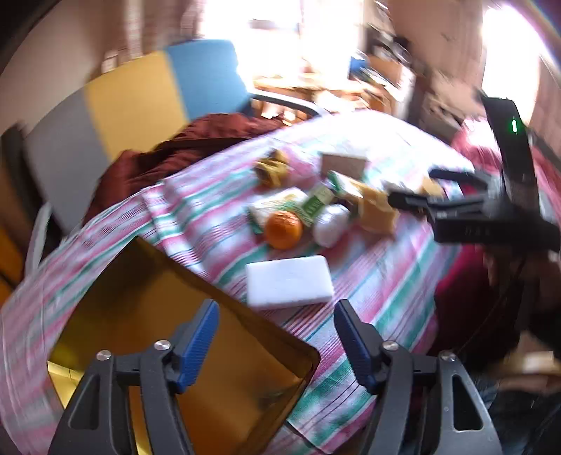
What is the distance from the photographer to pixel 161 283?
0.884ft

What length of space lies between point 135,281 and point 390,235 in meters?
0.403

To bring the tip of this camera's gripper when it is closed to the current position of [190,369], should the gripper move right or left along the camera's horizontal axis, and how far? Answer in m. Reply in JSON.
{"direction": "left", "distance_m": 0.034}

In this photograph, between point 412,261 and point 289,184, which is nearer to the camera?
point 412,261

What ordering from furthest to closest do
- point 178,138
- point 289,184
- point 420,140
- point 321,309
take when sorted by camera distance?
point 420,140 > point 178,138 > point 289,184 > point 321,309

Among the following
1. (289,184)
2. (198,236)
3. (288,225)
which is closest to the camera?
(288,225)

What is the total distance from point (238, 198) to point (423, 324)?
35.8 cm

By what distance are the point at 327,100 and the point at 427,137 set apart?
67.5 cm

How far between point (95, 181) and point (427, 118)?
10.278 feet

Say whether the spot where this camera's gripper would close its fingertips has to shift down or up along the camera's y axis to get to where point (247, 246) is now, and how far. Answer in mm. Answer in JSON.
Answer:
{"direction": "up", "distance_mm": 33}

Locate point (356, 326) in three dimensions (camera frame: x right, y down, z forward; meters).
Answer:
(0.036, 0.037, 0.088)

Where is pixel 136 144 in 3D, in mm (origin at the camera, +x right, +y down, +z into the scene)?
(-592, -429, 704)

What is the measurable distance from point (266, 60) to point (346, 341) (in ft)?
5.195

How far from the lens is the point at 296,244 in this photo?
30.7 centimetres

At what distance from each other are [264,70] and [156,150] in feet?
3.652

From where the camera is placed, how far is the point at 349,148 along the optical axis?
19.42 inches

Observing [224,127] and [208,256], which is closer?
[208,256]

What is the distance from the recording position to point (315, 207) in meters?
0.300

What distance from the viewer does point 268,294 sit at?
0.241 m

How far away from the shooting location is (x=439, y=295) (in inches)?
9.09

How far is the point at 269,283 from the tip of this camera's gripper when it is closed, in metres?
0.120

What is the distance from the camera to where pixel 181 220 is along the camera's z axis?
1.153ft

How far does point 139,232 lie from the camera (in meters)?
0.338

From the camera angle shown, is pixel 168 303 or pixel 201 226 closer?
pixel 168 303

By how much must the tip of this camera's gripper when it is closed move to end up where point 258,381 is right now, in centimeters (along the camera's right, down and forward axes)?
(-1.9, 11.4, 7.0)

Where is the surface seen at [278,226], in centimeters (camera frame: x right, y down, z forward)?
(0.3, -2.4, 28.0)

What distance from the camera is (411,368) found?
0.058m
